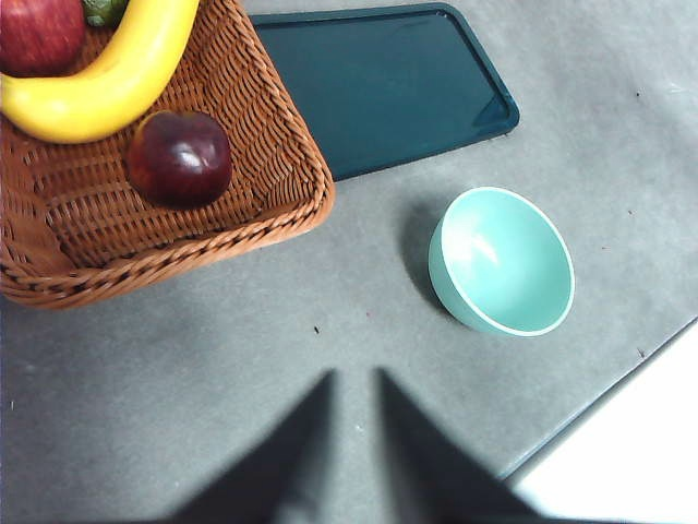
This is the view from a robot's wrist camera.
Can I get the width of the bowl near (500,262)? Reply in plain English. That'd be about 4.8 inches.
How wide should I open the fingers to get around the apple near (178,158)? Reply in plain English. It measures about 2.3 inches.
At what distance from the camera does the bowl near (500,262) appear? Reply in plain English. About 17.4 inches from the camera.
